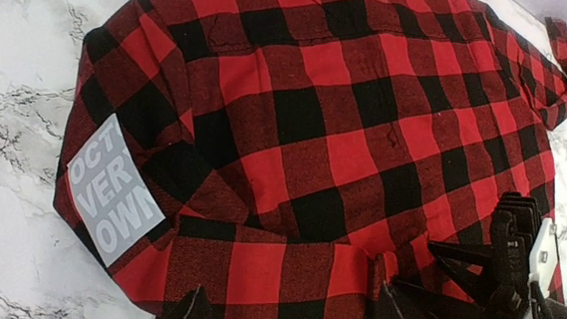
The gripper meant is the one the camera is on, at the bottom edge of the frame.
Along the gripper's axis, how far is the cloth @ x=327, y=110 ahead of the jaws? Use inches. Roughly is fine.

7

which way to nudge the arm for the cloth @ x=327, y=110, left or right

right

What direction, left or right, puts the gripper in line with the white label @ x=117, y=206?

left

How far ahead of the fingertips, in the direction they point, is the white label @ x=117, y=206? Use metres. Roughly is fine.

0.06

